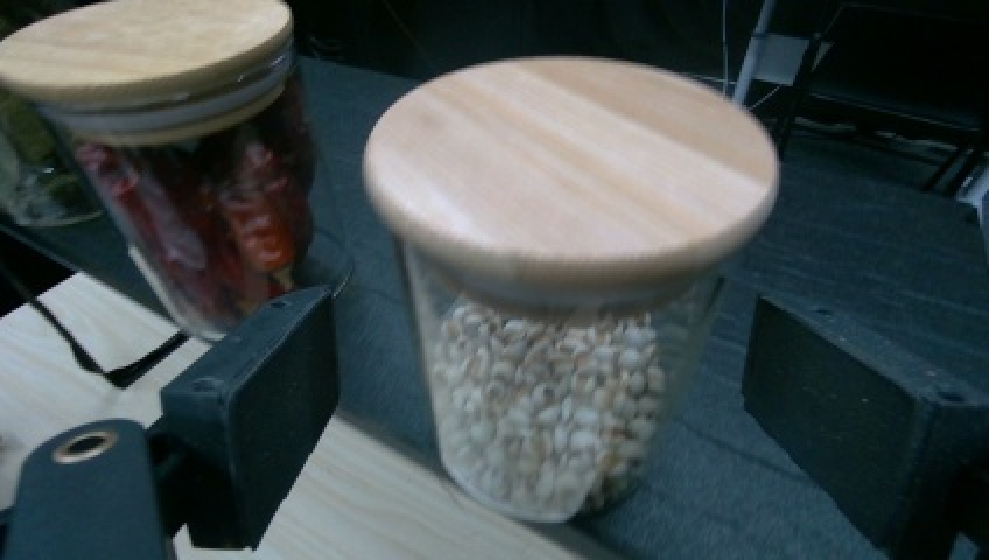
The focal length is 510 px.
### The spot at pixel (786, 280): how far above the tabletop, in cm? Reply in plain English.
Measured up from the tabletop, the spot at pixel (786, 280) is at 21.6 centimetres.

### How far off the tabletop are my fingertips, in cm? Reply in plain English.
To bring its tips level with the tabletop, the hand must descend 26.1 centimetres.

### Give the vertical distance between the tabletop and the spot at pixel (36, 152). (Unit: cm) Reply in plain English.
Relative to the tabletop, the height of the spot at pixel (36, 152) is 24.8 centimetres.

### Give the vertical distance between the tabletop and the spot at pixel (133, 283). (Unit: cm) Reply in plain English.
Relative to the tabletop, the height of the spot at pixel (133, 283) is 21.5 centimetres.

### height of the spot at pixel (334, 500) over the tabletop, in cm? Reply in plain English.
The spot at pixel (334, 500) is 0.0 centimetres above the tabletop.

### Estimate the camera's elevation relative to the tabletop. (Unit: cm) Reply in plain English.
The camera is 34.4 centimetres above the tabletop.

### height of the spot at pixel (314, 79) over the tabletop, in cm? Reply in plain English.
Measured up from the tabletop, the spot at pixel (314, 79) is at 21.5 centimetres.

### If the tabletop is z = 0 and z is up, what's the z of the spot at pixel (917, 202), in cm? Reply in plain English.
Measured up from the tabletop, the spot at pixel (917, 202) is at 21.6 centimetres.

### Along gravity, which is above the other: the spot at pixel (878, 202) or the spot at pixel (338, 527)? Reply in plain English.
The one that's higher is the spot at pixel (878, 202).

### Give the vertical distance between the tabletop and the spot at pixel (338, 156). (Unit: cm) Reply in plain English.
The spot at pixel (338, 156) is 21.5 centimetres above the tabletop.

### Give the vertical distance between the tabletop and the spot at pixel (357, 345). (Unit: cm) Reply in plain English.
Relative to the tabletop, the height of the spot at pixel (357, 345) is 21.7 centimetres.

